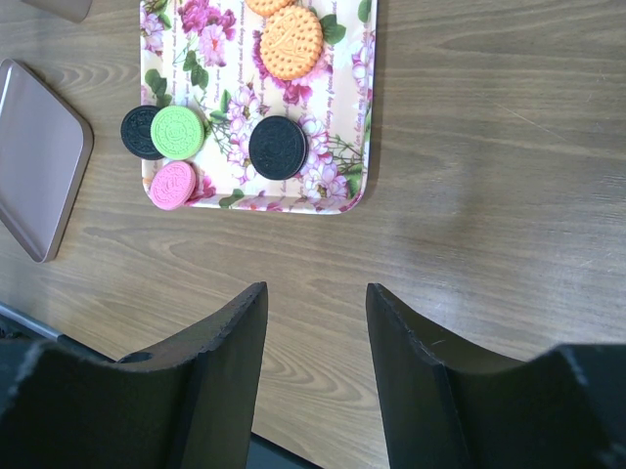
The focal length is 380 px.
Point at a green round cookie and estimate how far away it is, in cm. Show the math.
Location: (177, 131)
Opposite edges: (177, 106), (177, 159)
Size in pixels = 159 − 106 = 53 px
Physical size ≈ 4.4 cm
Distance = focal length × physical size / size in pixels = 380 × 4.4 / 53 = 31.5 cm
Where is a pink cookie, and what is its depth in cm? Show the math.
Location: (172, 186)
Opposite edges: (156, 205), (190, 166)
Size in pixels = √((190 − 156)² + (205 − 166)²) = 52 px
Physical size ≈ 4.4 cm
Distance = focal length × physical size / size in pixels = 380 × 4.4 / 52 = 32.2 cm
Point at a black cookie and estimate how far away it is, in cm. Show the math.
Location: (279, 144)
Opposite edges: (278, 116), (278, 180)
Size in pixels = 180 − 116 = 64 px
Physical size ≈ 4.5 cm
Distance = focal length × physical size / size in pixels = 380 × 4.5 / 64 = 26.7 cm
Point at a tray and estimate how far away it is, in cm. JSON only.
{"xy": [201, 61], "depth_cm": 31.6}
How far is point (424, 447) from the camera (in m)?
0.072
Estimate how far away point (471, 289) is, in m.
0.238
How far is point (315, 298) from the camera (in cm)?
29.1
